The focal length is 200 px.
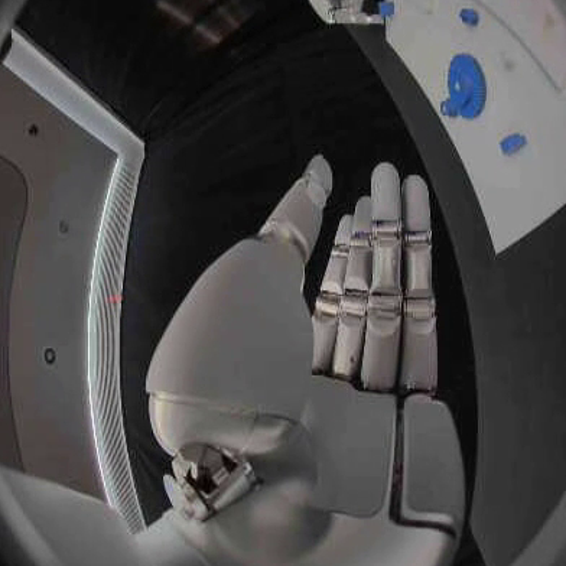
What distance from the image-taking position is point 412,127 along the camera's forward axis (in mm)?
302

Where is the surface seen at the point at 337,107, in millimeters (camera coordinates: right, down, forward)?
(217, -565, 643)

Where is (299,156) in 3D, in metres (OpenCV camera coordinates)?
(0.062, -0.386, 0.683)

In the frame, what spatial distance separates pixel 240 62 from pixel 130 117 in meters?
0.990

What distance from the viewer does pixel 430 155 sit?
264 millimetres

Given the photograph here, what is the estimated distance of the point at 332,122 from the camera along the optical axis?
2.108ft

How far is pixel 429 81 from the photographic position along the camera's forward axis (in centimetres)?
17.6

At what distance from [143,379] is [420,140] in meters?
1.344

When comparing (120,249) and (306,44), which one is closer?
(306,44)

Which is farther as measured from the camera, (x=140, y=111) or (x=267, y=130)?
(x=140, y=111)

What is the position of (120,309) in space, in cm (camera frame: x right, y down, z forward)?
(-107.5, 16.6, 104.2)

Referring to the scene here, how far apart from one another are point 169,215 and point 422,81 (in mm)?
1136

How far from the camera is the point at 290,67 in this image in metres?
0.786

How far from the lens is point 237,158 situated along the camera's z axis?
0.816 metres

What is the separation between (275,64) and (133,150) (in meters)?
1.247

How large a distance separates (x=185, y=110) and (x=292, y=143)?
3.434 ft

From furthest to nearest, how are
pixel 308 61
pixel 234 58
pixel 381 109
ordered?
1. pixel 234 58
2. pixel 308 61
3. pixel 381 109

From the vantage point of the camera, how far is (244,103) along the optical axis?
0.868 meters

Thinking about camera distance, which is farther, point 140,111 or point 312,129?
point 140,111

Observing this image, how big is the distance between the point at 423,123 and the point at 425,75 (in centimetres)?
8.4

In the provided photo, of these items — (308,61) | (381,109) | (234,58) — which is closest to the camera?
(381,109)

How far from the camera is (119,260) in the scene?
1063 mm

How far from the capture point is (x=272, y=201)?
27.53 inches
